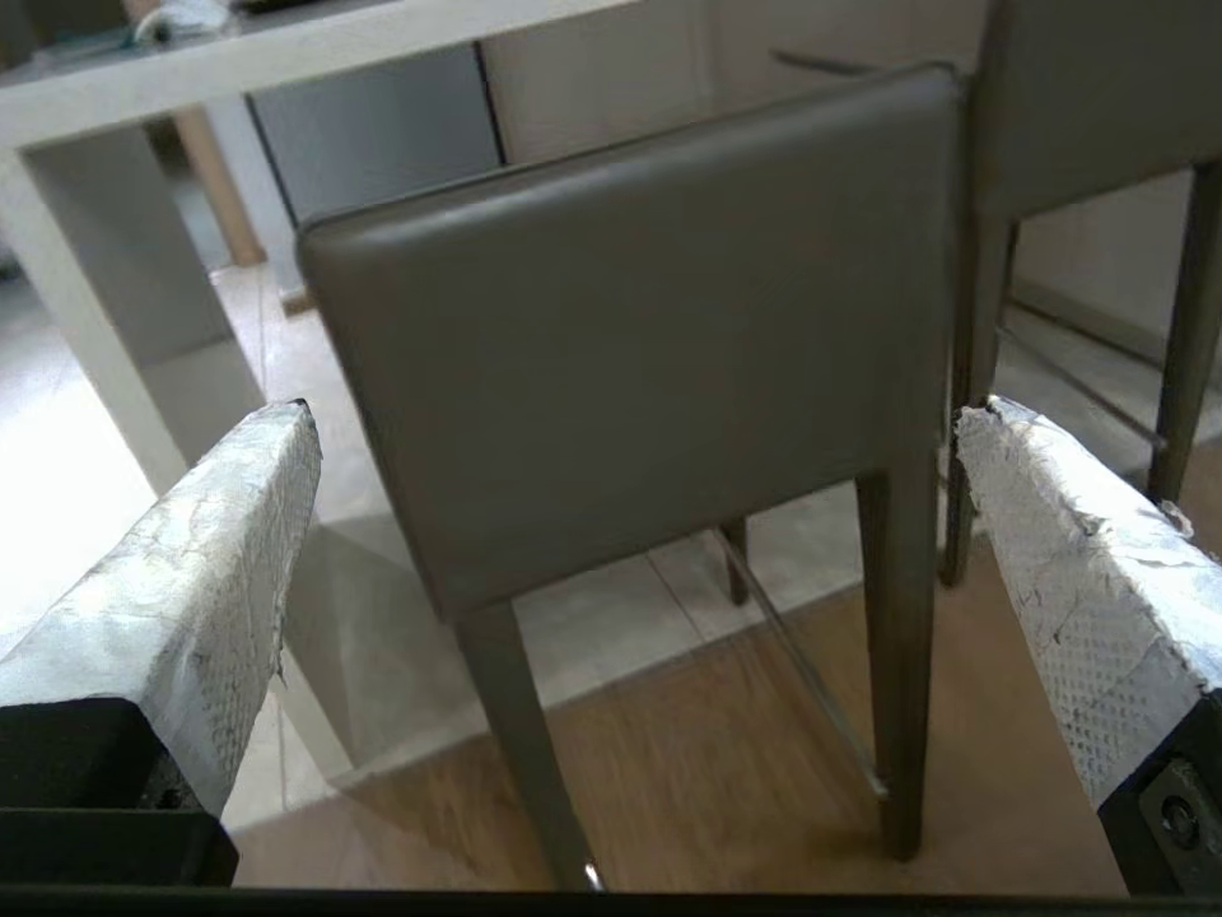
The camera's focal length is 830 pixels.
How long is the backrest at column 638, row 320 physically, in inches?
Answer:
14.1
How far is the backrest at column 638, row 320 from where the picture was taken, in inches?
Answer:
18.0
